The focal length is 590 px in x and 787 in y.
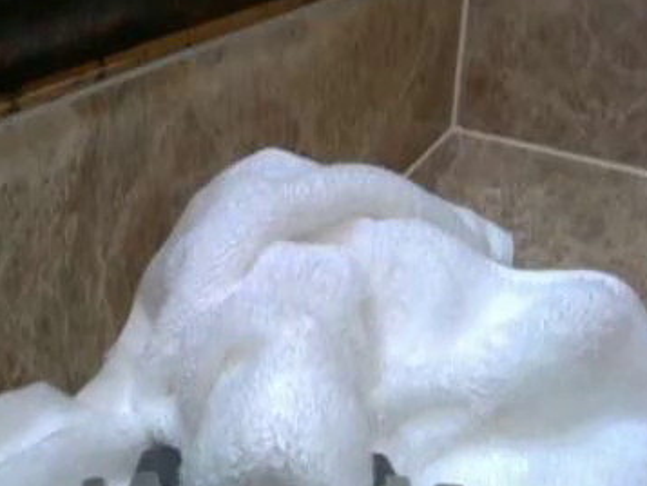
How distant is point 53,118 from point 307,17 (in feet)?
0.553

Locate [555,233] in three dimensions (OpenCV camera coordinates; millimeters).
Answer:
(157, -5, 438)

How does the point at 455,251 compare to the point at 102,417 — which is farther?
the point at 455,251

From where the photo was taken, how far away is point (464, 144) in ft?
1.802

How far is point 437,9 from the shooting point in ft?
1.621

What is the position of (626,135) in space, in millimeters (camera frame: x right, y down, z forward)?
(238, -64, 518)

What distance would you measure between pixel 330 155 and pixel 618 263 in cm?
19.3

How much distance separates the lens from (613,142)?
0.523 m

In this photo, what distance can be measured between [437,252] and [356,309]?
4.4cm

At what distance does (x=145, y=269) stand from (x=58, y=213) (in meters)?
0.047

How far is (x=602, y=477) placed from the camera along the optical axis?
218 mm

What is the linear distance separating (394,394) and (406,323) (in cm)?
2.4

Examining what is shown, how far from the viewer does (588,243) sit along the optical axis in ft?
1.405

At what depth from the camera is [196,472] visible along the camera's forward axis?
173 millimetres

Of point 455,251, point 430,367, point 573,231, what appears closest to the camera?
point 430,367

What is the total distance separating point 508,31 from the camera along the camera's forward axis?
1.770ft

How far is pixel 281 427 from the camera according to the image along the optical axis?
17.0 cm

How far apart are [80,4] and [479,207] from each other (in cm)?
33.3

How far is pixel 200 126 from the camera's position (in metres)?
0.262

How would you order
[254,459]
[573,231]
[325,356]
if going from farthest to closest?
[573,231], [325,356], [254,459]

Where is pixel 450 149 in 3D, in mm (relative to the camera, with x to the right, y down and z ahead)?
(107, -60, 539)

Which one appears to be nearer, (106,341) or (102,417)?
(102,417)
